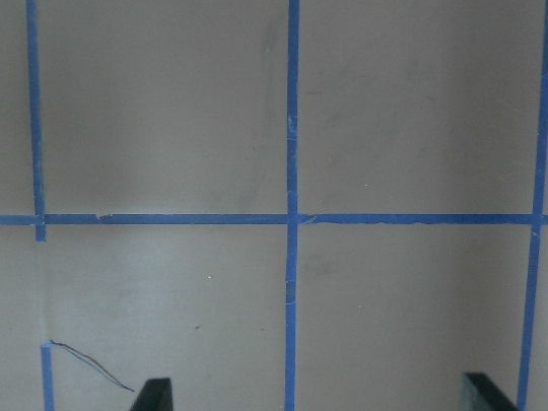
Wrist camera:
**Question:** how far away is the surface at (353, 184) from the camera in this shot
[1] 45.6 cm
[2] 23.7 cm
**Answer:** 1

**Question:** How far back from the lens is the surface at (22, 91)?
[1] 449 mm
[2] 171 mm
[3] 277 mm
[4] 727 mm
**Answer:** 1

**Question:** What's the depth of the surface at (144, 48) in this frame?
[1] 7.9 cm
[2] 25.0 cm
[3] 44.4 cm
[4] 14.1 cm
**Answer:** 3

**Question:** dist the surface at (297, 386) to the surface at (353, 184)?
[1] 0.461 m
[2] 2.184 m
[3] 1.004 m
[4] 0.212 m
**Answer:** 4

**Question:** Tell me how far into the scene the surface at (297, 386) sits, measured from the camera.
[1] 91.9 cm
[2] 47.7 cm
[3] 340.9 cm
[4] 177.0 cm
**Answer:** 2

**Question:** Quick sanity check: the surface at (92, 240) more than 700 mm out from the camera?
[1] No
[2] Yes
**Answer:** 1

